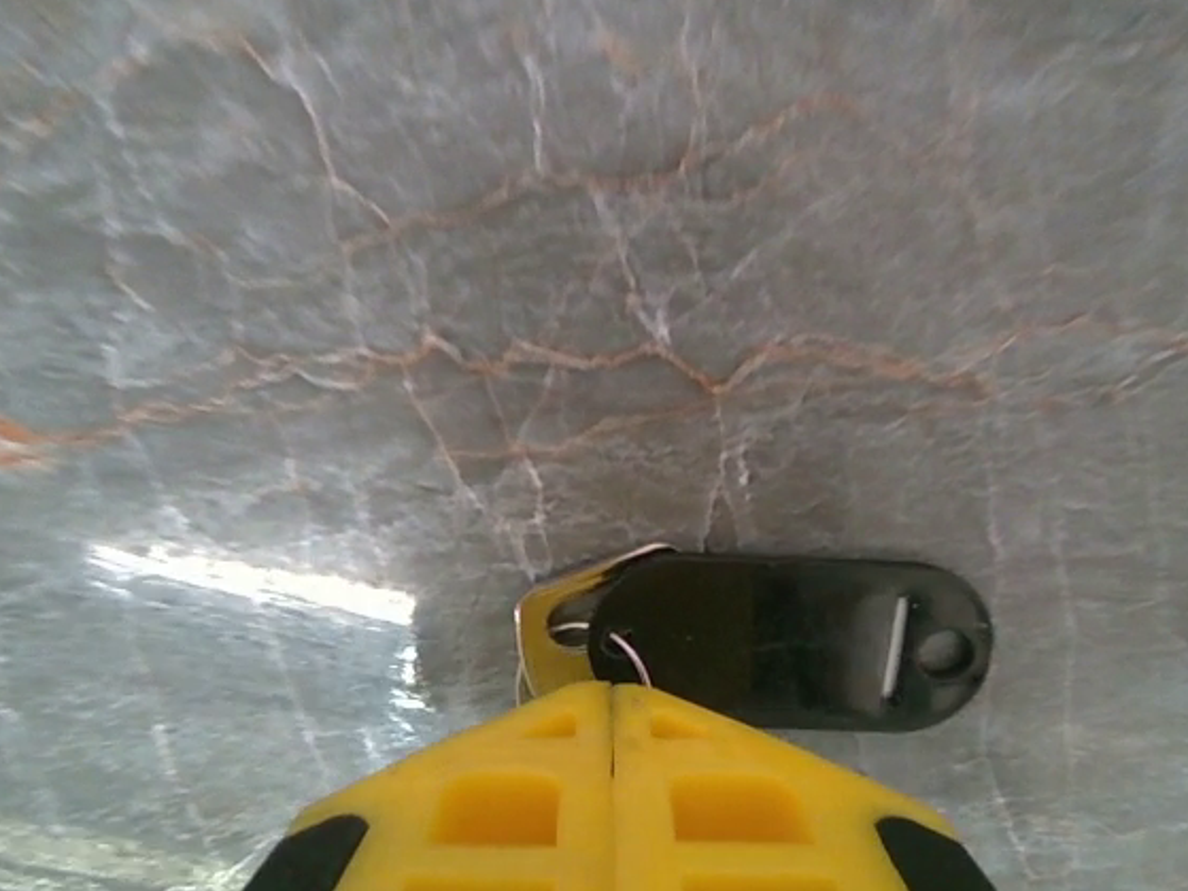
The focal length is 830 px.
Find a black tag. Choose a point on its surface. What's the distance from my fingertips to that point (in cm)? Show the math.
Where the fingertips would meet: pixel (621, 724), depth ≈ 9.3 cm
Black tag: pixel (791, 639), depth ≈ 9.8 cm
Forward = object depth − fingertip depth = 9.8 − 9.3 = 0.5 cm
Right of the fingertips ≈ 2.0 cm
Down from the fingertips ≈ -0.8 cm
Straight-line distance = √(forward² + right² + down²) = √(0.5² + 2.0² + (-0.8)²) = 2.2 cm
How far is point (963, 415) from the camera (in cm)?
9.6
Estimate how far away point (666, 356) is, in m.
0.095
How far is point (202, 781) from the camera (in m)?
0.107
